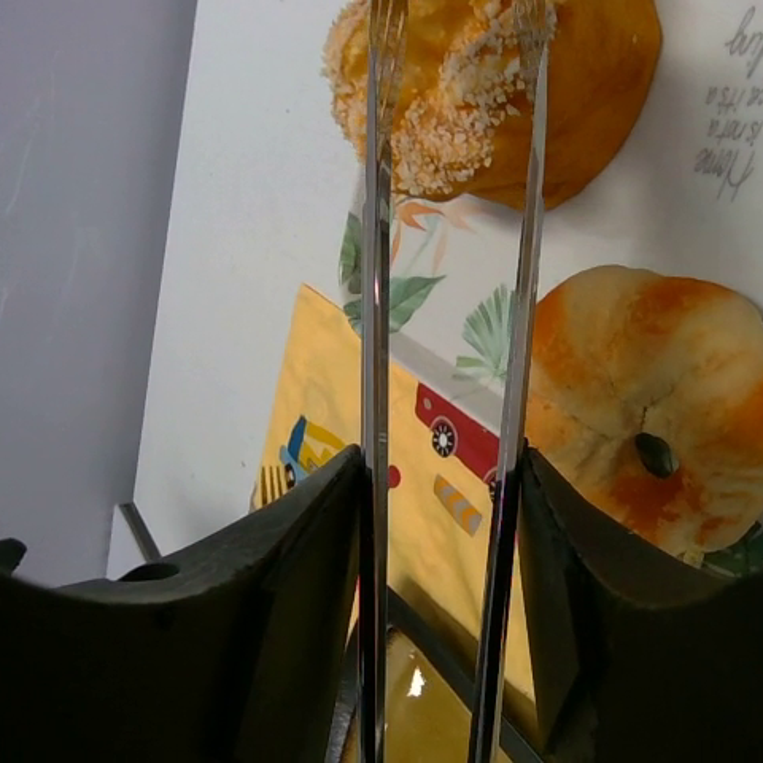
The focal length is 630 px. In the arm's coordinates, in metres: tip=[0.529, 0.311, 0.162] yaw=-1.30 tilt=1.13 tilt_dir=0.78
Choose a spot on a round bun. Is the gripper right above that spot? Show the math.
Round bun: at (670, 406)
Going straight down, the gripper lands at: (651, 444)
Gap right in the picture ~ 0.011 m
Gap up in the picture ~ 0.014 m
Picture right, in the arm's axes = (cos(yaw), sin(yaw)) = (cos(-1.30), sin(-1.30)) = (0.267, -0.964)
Picture up, in the arm's axes = (-sin(yaw), cos(yaw)) = (0.964, 0.267)
Move = gap right * picture right + gap up * picture up = 0.011 * (0.267, -0.964) + 0.014 * (0.964, 0.267) = (0.016, -0.007) m
Target = tip + move = (0.529, 0.311) + (0.016, -0.007) = (0.545, 0.304) m
Length of the move = sqrt(0.016**2 + (-0.007)**2) = 0.017 m
Lined up (within 0.02 m)? 0.017 < 0.02, so yes
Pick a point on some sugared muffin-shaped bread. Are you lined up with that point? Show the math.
Sugared muffin-shaped bread: at (595, 78)
Going straight down, the gripper lands at: (651, 444)
Gap right in the picture ~ -0.016 m
Gap up in the picture ~ 0.132 m
Picture right, in the arm's axes = (cos(yaw), sin(yaw)) = (cos(-1.30), sin(-1.30)) = (0.267, -0.964)
Picture up, in the arm's axes = (-sin(yaw), cos(yaw)) = (0.964, 0.267)
Move = gap right * picture right + gap up * picture up = -0.016 * (0.267, -0.964) + 0.132 * (0.964, 0.267) = (0.123, 0.051) m
Target = tip + move = (0.529, 0.311) + (0.123, 0.051) = (0.652, 0.362) m
Length of the move = sqrt(0.123**2 + 0.051**2) = 0.133 m
Lined up (within 0.02 m)? 0.133 >= 0.02, so no
